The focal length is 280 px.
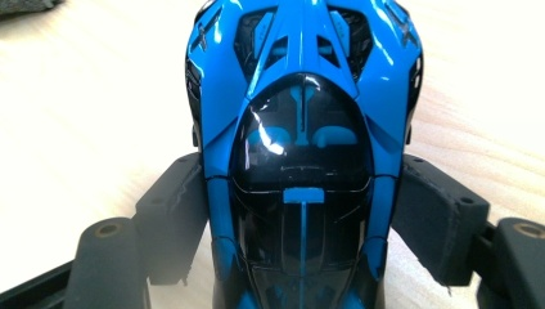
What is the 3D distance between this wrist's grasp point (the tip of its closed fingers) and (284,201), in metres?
0.041

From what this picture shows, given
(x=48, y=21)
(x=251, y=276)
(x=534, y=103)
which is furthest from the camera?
(x=48, y=21)

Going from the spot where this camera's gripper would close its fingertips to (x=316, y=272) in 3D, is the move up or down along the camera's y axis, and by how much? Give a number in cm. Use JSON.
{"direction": "down", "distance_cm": 2.6}

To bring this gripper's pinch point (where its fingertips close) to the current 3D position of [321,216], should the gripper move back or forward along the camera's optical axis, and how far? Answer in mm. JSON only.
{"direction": "back", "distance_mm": 39}

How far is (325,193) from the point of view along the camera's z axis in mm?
72

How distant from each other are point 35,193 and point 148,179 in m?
0.082

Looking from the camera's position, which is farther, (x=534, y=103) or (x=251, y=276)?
(x=534, y=103)

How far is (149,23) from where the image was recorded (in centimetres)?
24.4

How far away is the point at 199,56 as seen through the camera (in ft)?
0.226

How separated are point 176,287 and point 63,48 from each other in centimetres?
23.6

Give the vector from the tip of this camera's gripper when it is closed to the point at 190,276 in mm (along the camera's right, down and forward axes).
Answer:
(-53, 60, 39)

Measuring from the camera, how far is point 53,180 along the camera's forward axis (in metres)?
0.190

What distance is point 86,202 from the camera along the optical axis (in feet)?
0.586

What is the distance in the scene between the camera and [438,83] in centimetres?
17.9

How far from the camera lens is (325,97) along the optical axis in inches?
2.66

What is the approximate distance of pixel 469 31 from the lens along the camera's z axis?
0.630ft

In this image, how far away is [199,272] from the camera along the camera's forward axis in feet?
0.498

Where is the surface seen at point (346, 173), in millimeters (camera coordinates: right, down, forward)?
(19, 5, 72)

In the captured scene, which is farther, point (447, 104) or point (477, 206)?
point (447, 104)

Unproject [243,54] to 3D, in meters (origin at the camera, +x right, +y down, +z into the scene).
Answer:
(-0.007, -0.024, 0.069)

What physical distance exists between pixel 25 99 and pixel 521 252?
311 mm

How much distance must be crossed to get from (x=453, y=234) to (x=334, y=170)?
31 mm

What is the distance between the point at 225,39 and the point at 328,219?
0.053m

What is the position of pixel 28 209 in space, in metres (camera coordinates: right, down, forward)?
(-0.161, 0.036, 0.183)

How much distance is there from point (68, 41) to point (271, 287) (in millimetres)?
287

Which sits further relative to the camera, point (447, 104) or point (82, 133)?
point (82, 133)

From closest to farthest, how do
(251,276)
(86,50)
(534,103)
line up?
1. (251,276)
2. (534,103)
3. (86,50)
